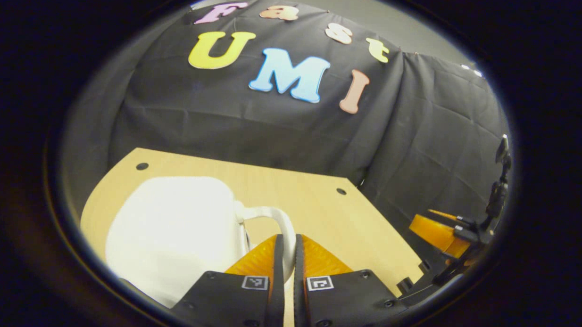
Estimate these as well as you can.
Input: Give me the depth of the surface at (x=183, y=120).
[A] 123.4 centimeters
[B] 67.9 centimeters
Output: B
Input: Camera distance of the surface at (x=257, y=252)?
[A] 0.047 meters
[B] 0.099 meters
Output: B
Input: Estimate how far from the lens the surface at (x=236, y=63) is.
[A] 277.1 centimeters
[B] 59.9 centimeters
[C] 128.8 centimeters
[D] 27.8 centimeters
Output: B
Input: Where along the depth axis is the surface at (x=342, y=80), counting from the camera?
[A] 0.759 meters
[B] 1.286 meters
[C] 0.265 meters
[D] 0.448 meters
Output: A
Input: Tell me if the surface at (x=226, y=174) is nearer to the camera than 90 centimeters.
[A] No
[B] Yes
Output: B
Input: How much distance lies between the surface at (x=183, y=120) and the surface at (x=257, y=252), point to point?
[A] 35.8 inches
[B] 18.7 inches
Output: A
